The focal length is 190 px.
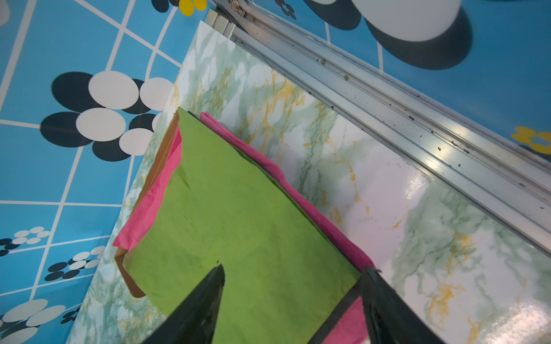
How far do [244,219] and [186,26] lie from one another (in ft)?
0.995

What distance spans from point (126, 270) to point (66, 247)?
0.286 m

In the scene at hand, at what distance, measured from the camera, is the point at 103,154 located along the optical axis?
0.320 metres

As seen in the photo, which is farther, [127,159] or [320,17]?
[127,159]

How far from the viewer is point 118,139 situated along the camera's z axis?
0.321 m

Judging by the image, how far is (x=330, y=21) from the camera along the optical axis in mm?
194

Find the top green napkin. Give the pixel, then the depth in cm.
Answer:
[238, 223], 15.7 cm

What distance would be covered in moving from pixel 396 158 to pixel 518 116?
3.12 inches

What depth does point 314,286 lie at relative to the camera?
0.112 meters

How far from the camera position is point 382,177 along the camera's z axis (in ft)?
0.526

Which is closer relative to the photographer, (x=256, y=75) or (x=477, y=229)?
(x=477, y=229)

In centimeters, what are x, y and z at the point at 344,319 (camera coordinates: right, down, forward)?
(3.0, 8.0, 10.8)

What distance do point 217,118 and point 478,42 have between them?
24.8 centimetres

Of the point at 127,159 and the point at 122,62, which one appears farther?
the point at 127,159

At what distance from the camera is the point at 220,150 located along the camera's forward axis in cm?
15.9

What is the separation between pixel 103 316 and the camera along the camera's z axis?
376 millimetres

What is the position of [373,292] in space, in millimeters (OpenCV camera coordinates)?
(30, 44, 71)

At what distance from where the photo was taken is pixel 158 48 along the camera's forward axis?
0.286m
